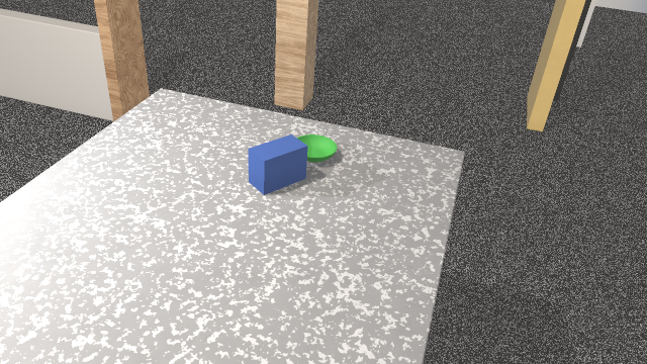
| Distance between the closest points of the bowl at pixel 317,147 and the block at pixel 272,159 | 0.8 inches |
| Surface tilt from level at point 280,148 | 0 deg |
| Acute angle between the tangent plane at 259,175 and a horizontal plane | 90 deg |
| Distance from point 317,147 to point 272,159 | 8.2 inches |
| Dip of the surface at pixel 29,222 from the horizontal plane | 0 deg |
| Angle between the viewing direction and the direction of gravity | 56 deg |
